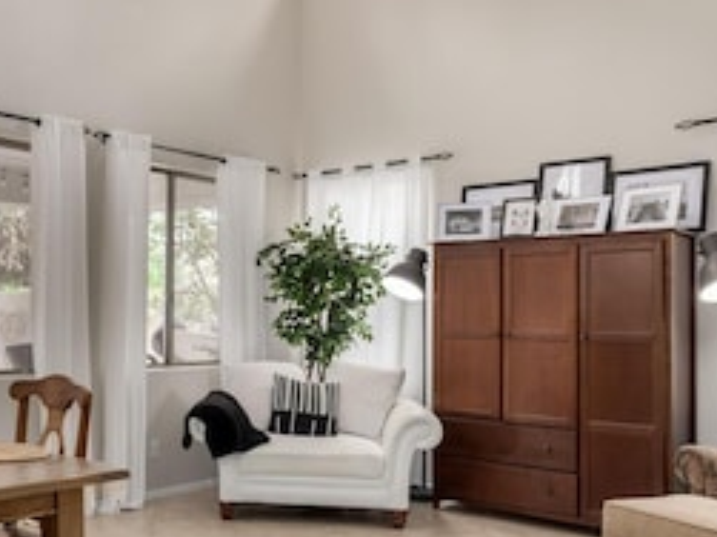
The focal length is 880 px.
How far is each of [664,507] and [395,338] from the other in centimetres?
252

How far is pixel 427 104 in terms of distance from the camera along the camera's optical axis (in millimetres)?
6399

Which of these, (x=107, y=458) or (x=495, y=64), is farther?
(x=495, y=64)

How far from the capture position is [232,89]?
249 inches

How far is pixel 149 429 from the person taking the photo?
5.63 m

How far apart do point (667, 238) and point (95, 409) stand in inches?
130

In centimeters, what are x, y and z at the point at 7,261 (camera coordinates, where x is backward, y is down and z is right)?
(-492, -5, -209)

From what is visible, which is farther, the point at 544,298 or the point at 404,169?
the point at 404,169

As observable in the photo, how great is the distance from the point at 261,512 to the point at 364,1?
3800 mm

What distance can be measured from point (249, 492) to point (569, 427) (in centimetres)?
185

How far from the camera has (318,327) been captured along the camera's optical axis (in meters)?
5.93

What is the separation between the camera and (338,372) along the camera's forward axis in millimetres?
5774

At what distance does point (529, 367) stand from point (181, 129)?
2707 mm

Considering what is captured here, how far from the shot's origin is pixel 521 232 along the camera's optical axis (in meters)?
5.82

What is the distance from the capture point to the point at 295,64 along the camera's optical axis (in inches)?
274

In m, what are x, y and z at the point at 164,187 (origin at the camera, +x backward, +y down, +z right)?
(-5.96, -0.56, -1.36)

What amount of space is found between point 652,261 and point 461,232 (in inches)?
53.9

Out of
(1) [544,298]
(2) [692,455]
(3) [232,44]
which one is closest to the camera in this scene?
(2) [692,455]

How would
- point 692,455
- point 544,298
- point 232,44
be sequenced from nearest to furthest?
point 692,455
point 544,298
point 232,44

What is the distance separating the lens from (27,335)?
4941mm

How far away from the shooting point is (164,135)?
5.76 meters

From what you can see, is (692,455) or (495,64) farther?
(495,64)

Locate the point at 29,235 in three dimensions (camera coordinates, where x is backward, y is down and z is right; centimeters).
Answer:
(-494, -20, -195)
